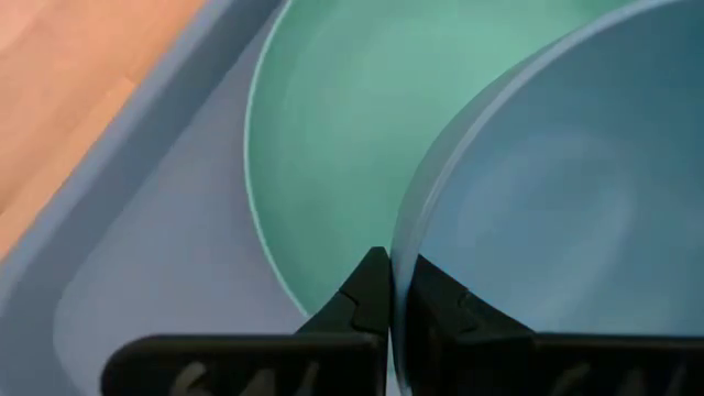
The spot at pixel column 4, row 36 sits 17.4 centimeters from the camera.
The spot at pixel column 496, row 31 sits 21.0 centimeters from the camera.
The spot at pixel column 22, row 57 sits 17.5 centimeters from the camera.
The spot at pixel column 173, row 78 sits 16.6 centimeters from the camera.
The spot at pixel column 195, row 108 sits 18.5 centimeters from the camera.
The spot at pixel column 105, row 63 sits 18.2 centimeters from the camera.
